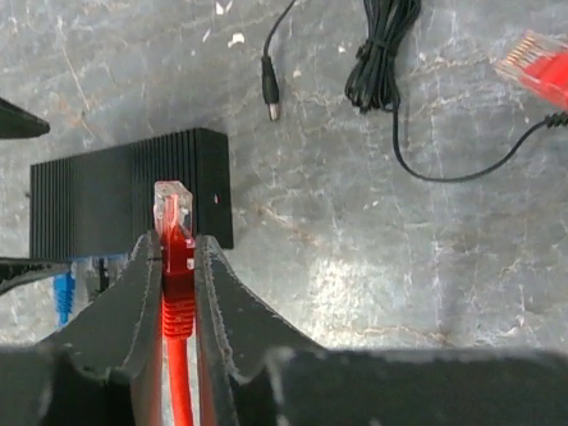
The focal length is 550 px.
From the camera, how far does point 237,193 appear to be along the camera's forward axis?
1.016 ft

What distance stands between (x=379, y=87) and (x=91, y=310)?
0.677 ft

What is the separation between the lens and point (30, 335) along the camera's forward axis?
373 millimetres

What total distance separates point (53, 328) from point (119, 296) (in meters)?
0.304

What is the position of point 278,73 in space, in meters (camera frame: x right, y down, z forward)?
(-0.004, -0.077, 0.305)

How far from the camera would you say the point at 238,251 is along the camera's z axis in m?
0.307

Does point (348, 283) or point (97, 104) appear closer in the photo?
point (348, 283)

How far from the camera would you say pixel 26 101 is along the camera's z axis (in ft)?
1.303

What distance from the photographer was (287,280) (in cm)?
29.3

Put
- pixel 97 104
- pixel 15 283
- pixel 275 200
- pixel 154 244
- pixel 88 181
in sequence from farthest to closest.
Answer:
pixel 97 104 → pixel 88 181 → pixel 275 200 → pixel 15 283 → pixel 154 244

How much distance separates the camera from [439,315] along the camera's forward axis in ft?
0.858

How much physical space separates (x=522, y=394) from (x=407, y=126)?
248mm

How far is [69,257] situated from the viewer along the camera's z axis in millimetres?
326

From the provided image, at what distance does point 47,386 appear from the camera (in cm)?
3.1

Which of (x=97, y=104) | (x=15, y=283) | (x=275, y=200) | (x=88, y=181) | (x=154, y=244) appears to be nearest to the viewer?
(x=154, y=244)

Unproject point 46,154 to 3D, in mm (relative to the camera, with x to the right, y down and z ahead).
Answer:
(-173, -43, 381)

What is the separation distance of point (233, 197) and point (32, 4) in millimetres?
248

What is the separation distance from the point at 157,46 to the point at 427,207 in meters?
0.194

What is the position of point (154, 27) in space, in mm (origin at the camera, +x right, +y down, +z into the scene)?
(-84, -121, 346)

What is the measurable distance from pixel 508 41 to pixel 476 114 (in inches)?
1.34

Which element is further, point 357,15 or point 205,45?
point 205,45

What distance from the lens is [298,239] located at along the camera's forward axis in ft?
0.958
